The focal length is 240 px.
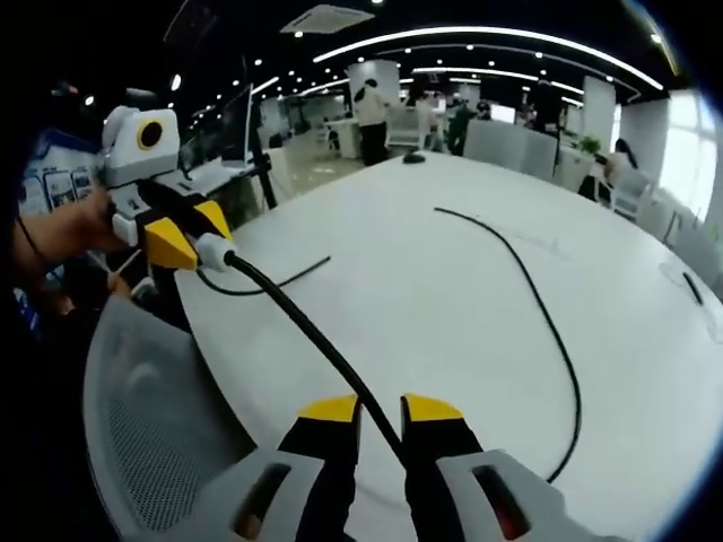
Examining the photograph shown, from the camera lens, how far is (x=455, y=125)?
215.4 cm

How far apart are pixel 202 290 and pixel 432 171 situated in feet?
2.686

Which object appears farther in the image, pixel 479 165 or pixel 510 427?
pixel 479 165

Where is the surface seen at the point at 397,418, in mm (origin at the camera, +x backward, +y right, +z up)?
(-215, 25, -140)

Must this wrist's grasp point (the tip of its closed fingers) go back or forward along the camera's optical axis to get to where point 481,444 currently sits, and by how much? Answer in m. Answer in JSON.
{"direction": "forward", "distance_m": 0.055}

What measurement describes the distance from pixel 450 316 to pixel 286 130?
19.489ft

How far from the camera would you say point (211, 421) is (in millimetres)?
200

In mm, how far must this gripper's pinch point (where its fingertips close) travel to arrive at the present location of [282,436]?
162

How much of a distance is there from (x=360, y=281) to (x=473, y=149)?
1.018 metres

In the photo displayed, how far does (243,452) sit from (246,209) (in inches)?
96.01

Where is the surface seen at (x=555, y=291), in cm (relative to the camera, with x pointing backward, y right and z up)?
(-32.0, 31.0, -1.8)

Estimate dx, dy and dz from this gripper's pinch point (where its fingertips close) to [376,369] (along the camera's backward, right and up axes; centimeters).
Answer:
(-13.6, 0.1, -4.0)

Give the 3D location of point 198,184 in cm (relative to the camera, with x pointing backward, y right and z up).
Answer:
(-57.6, -56.5, 31.3)

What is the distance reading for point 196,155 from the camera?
372.9 cm

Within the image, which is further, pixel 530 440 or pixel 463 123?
pixel 463 123

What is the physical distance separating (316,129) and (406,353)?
5.819 m

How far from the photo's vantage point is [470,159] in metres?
0.964

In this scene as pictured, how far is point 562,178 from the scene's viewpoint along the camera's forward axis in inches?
89.03

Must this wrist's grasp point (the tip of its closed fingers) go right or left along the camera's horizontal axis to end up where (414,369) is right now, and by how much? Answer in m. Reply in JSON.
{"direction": "right", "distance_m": 0.043}

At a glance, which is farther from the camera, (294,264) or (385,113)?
(385,113)

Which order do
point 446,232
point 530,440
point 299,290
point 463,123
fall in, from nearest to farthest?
point 530,440
point 299,290
point 446,232
point 463,123

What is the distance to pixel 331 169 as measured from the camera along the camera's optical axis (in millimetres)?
3547

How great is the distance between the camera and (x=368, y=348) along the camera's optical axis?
285 mm

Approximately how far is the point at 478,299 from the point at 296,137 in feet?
18.471

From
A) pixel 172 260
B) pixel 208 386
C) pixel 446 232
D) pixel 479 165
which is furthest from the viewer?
pixel 479 165

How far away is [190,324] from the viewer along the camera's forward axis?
0.327 meters

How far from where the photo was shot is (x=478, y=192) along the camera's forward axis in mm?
634
